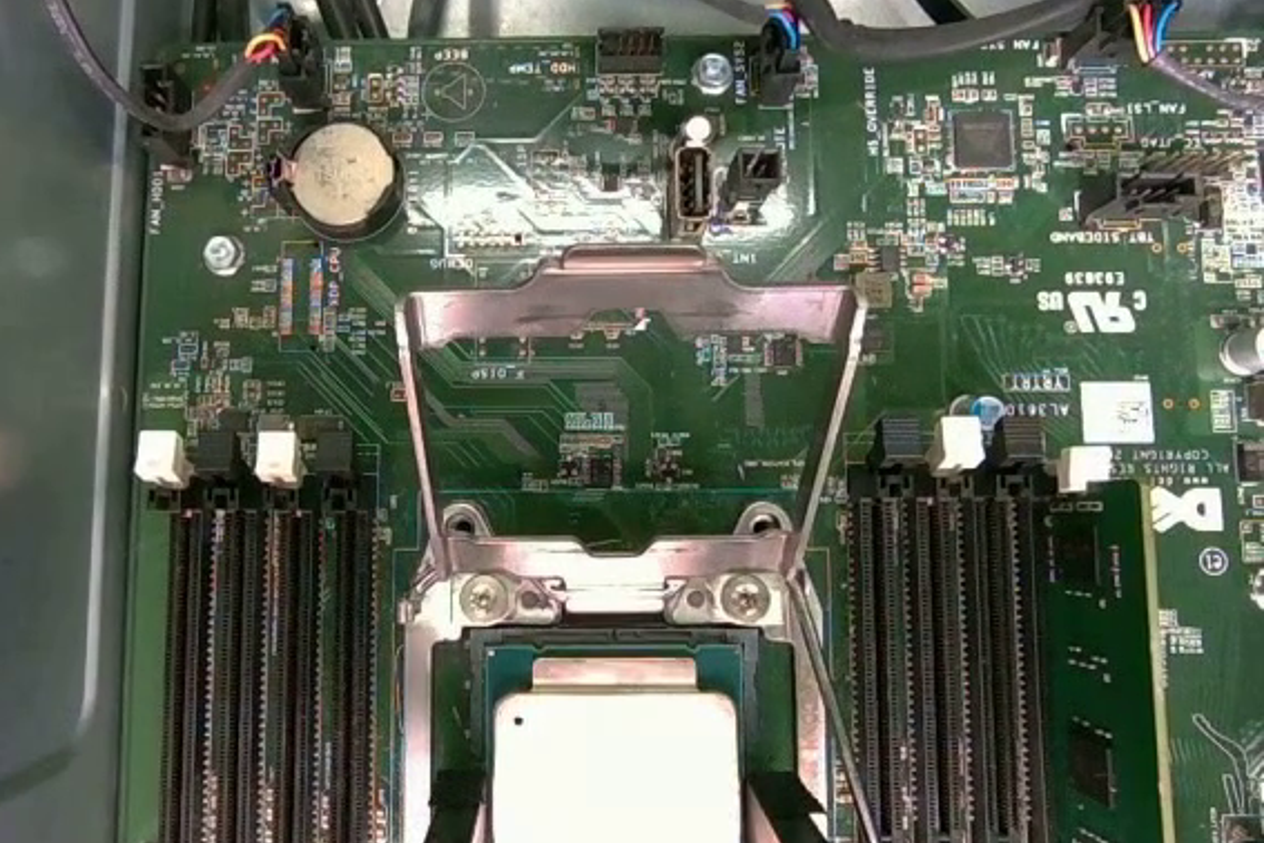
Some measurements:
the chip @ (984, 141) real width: 0.011 meters
